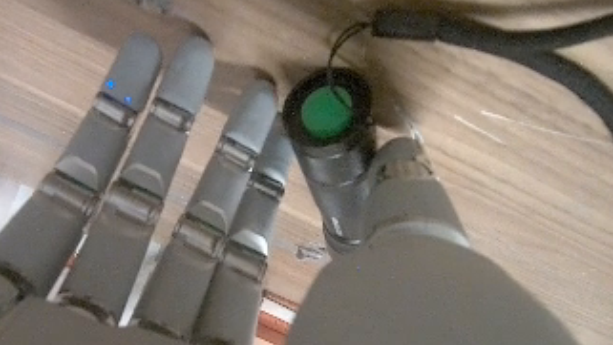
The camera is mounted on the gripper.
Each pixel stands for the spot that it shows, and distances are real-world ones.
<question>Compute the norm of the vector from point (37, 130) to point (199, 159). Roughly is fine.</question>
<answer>about 0.13 m</answer>
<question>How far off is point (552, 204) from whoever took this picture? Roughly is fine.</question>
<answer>about 0.18 m</answer>
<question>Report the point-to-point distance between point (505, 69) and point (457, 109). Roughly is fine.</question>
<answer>about 0.02 m</answer>
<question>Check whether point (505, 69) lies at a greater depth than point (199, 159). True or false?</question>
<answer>false</answer>
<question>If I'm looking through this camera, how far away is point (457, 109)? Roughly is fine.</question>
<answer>about 0.14 m</answer>
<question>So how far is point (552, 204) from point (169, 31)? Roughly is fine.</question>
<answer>about 0.15 m</answer>
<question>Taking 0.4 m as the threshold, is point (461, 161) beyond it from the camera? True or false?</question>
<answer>false</answer>
